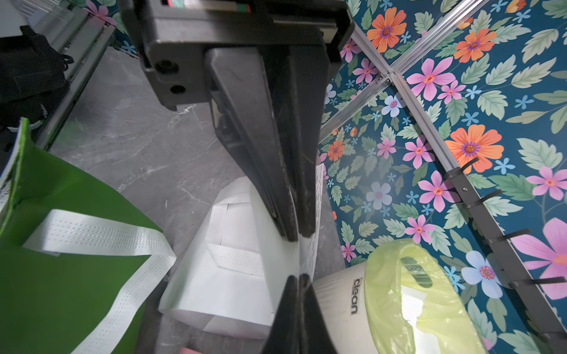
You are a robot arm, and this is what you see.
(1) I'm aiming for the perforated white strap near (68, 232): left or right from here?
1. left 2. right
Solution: 1
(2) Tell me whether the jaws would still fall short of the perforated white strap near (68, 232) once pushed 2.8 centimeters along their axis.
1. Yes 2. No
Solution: 1
